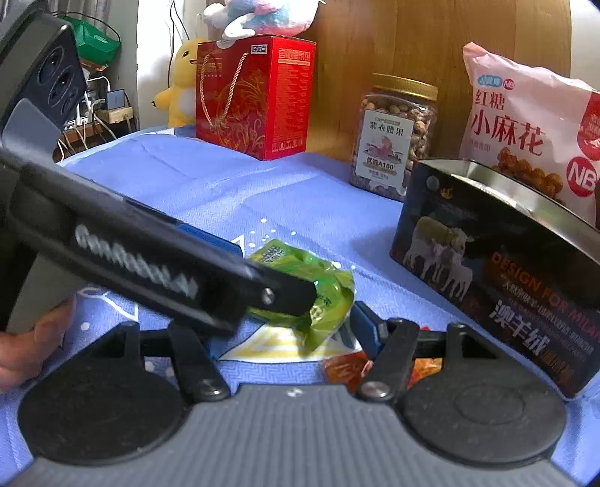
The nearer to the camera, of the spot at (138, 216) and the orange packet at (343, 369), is the spot at (138, 216).
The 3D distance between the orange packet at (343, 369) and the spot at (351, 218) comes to 171 mm.
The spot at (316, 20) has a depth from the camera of 372 mm.
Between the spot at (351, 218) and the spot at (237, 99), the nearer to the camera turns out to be the spot at (351, 218).
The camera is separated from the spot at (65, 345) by 119 mm.
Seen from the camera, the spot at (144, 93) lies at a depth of 619 mm.
